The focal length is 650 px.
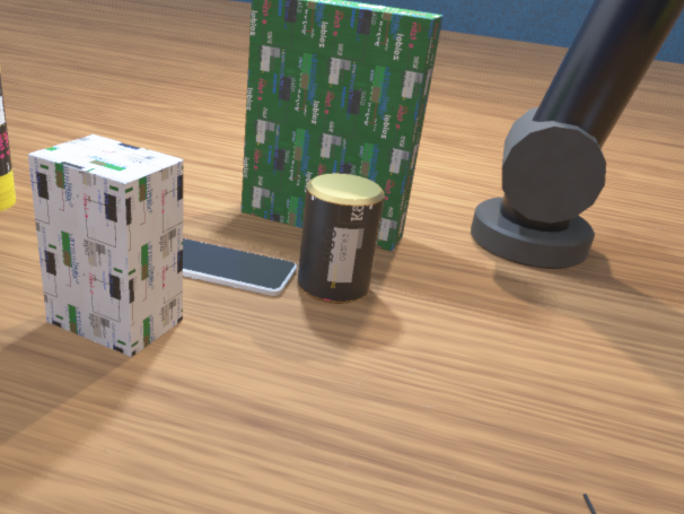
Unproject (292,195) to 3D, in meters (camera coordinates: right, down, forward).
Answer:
(-0.058, -0.072, 0.777)

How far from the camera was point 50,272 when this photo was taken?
52.4 centimetres

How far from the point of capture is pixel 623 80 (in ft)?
2.292

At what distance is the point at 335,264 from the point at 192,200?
291 millimetres

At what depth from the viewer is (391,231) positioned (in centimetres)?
75.1

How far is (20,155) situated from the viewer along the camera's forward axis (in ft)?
2.949

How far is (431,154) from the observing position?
3.703 ft

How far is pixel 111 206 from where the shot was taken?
469 mm

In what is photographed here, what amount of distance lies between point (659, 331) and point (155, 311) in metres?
0.493

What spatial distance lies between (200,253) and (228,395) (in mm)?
226

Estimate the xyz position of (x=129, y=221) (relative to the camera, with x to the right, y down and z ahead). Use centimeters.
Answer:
(-15.5, -2.6, 47.1)

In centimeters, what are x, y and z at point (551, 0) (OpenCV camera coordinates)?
(78.7, -96.4, 254.5)

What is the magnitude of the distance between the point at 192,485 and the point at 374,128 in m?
0.434

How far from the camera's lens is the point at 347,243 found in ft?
1.991

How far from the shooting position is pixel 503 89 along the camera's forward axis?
1708 mm

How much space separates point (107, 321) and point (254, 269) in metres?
0.183

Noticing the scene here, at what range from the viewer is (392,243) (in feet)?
2.481

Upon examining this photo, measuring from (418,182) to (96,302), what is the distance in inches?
23.13
